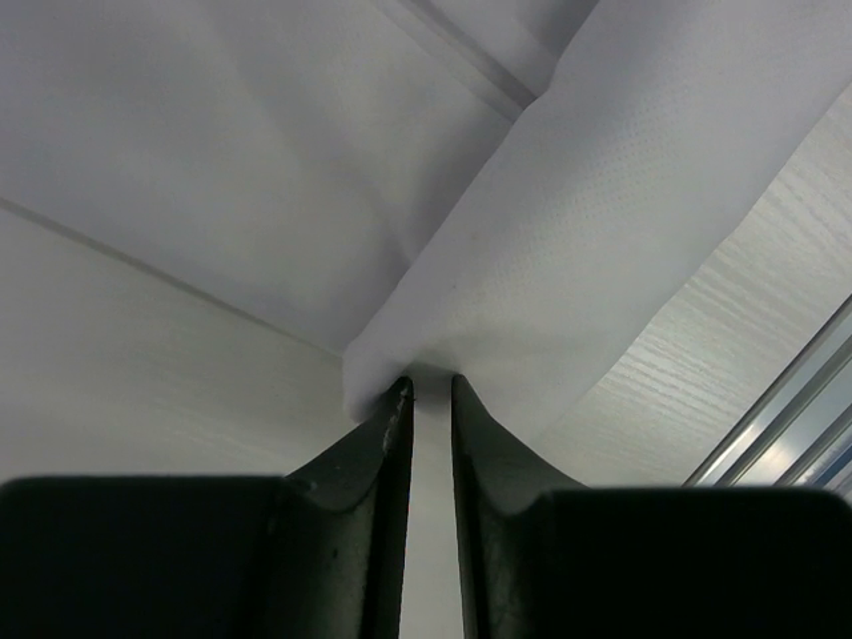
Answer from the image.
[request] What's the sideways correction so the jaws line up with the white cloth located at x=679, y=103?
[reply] 6.2cm right
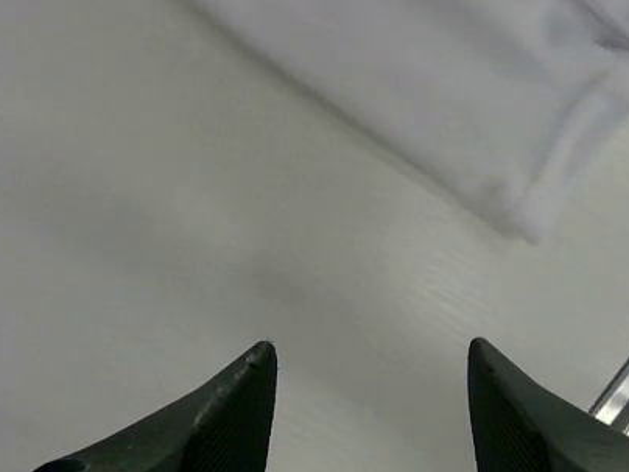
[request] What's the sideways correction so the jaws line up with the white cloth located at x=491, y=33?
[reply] 4.8cm right
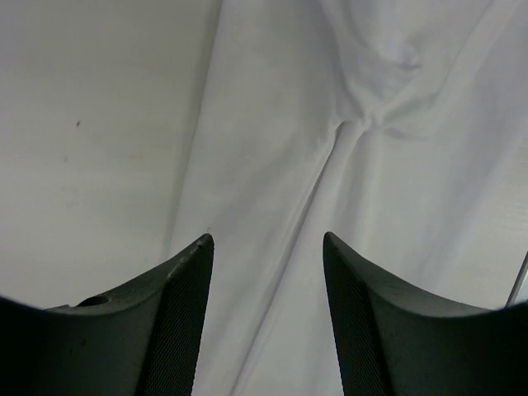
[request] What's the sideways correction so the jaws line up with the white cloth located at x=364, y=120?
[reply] 6.7cm right
